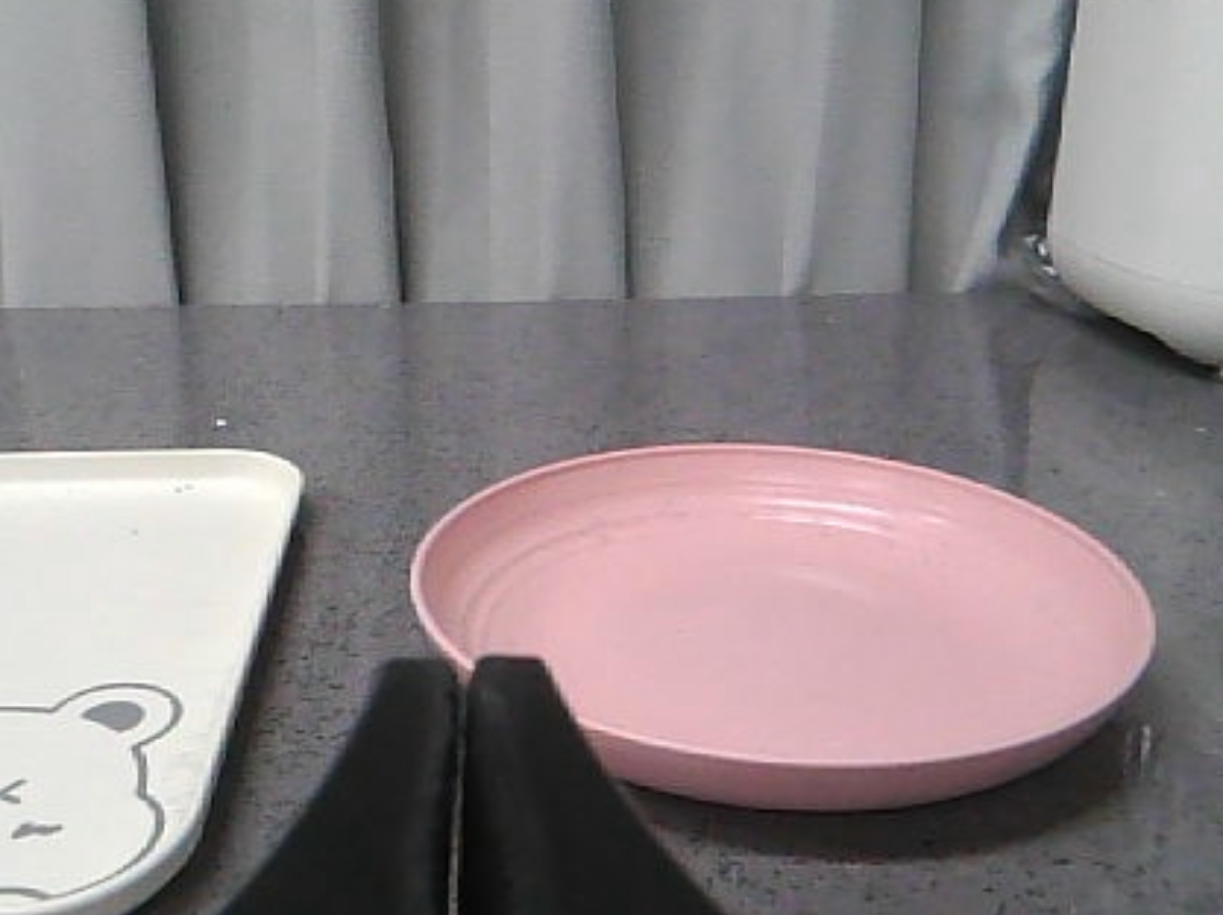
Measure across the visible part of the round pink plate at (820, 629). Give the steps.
Physical size ~ 18.3 cm
Edges: (422, 611), (1151, 644)
Size in pixels = sqrt((1151 - 422)**2 + (644 - 611)**2) = 730 px
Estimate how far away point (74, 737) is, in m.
0.37
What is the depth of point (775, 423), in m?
0.60
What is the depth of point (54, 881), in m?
0.32
